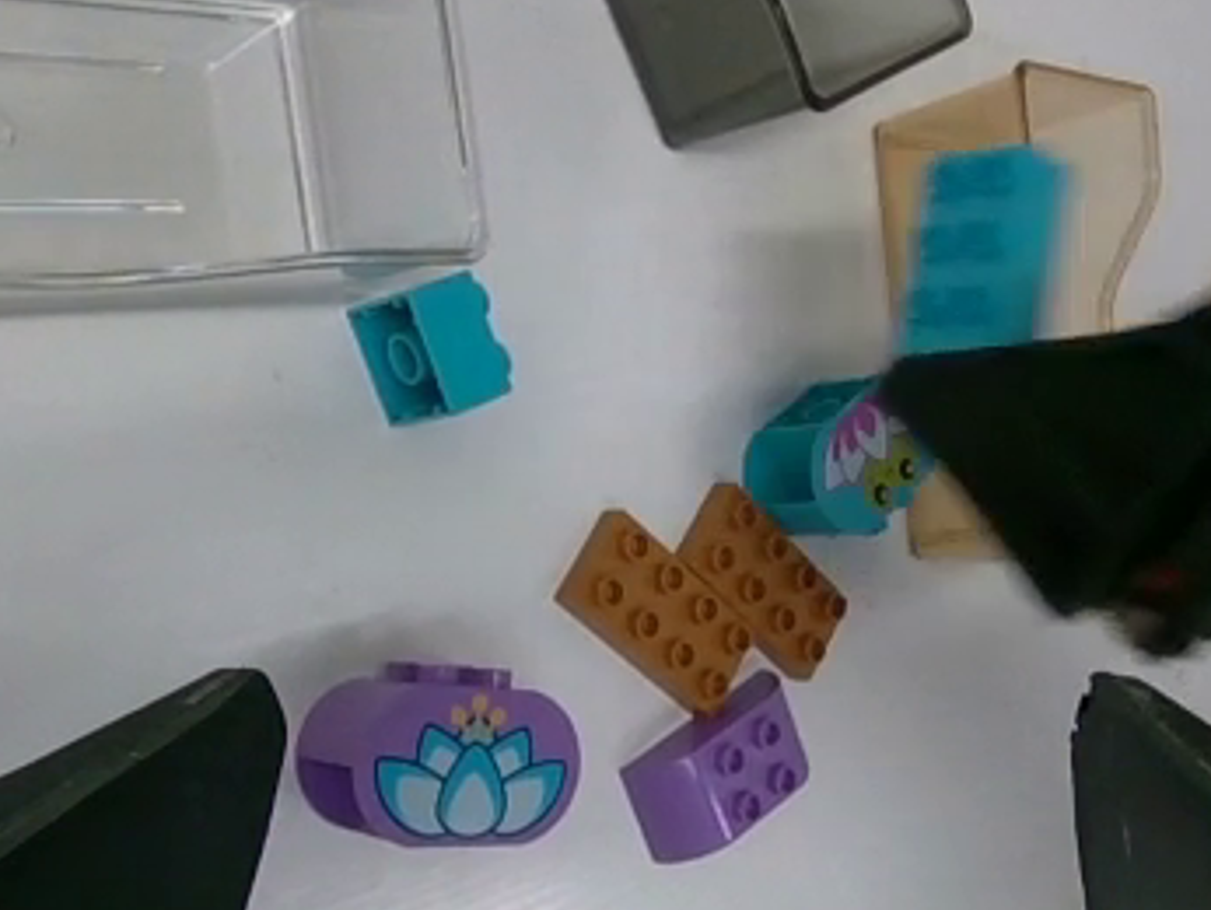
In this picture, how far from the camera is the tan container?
around 48.8 cm
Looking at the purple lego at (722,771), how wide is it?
around 3.5 cm
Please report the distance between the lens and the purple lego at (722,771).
around 39.6 cm
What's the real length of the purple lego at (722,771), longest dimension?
around 5.3 cm
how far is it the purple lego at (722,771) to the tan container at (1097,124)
around 27.1 cm
